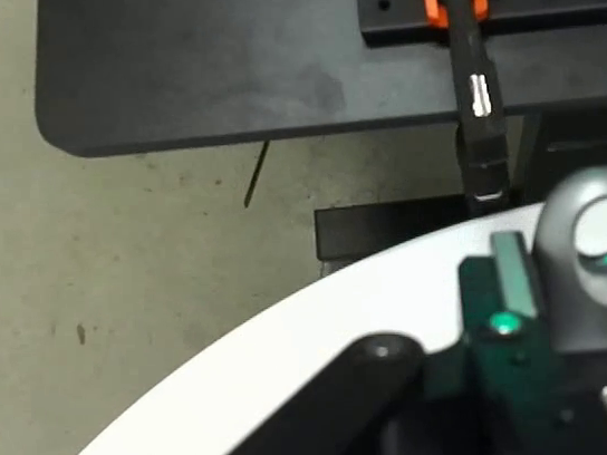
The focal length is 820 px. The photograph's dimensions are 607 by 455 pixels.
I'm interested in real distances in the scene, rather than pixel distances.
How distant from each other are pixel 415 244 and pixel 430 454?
0.304m

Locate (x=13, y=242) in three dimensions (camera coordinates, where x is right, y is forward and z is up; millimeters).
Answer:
(-401, 1244, -20)

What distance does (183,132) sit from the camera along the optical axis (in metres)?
0.392

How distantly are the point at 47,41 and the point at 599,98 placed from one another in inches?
10.34

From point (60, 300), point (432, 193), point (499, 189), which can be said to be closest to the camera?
point (499, 189)

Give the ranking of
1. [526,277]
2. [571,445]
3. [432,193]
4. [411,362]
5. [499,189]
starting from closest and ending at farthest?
[571,445] → [411,362] → [526,277] → [499,189] → [432,193]

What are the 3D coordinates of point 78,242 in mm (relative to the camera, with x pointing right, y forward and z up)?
(-310, 1224, -20)

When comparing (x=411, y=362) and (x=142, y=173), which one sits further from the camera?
(x=142, y=173)

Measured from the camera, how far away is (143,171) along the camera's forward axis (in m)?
1.225

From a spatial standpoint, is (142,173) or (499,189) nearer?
(499,189)

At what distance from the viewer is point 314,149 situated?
3.843 feet

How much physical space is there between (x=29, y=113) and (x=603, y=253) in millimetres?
1226

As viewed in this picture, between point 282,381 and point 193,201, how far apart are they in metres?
0.802

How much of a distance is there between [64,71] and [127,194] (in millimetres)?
824

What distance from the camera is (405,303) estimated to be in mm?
411

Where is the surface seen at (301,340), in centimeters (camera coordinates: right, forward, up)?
(0.0, 42.0, -5.7)

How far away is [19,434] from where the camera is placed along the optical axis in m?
1.183

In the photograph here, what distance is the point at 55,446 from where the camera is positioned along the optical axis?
1.171 metres

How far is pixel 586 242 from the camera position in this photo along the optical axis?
15.9cm

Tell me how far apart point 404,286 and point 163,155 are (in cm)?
85.7

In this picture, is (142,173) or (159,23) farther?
(142,173)

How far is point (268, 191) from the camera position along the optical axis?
3.863ft

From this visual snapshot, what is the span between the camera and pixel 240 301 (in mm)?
1158
